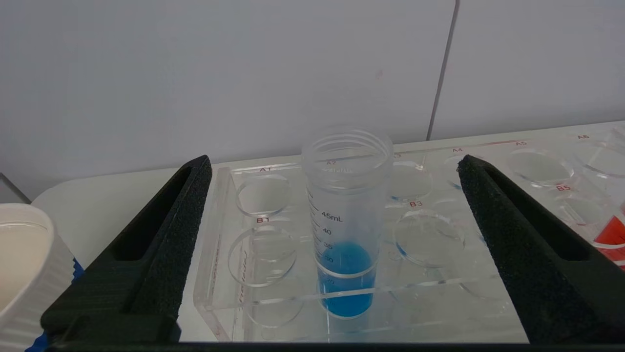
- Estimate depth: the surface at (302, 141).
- Roughly 30.4 cm.
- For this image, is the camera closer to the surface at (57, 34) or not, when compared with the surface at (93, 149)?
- Yes.
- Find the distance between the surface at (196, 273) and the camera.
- Roughly 22.5 cm.
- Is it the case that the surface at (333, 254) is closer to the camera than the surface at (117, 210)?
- Yes.
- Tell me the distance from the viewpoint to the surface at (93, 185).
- Roughly 29.8 cm.
